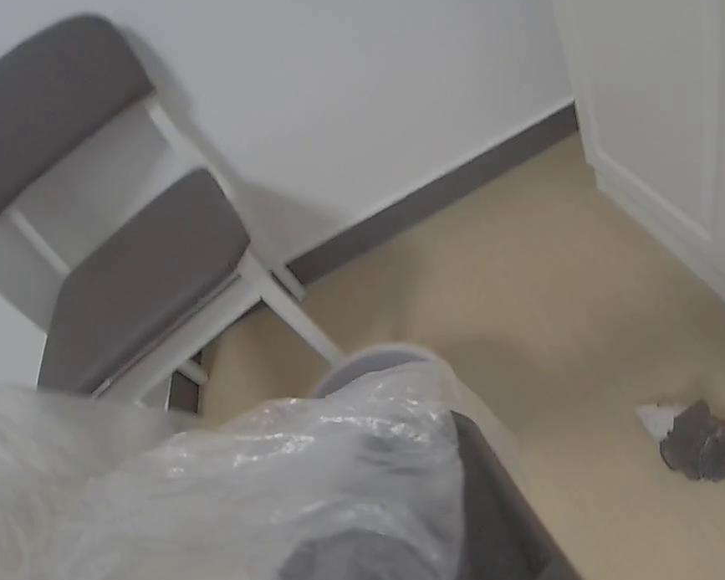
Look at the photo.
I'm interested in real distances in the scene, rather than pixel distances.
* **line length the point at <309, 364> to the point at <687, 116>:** 841 millimetres
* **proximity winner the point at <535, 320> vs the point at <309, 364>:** the point at <535, 320>
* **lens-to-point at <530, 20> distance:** 763 millimetres
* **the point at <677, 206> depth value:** 565 millimetres
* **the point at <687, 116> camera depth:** 423 millimetres
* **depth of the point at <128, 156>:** 799 millimetres
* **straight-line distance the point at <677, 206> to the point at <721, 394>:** 301 millimetres
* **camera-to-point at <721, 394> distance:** 523 millimetres
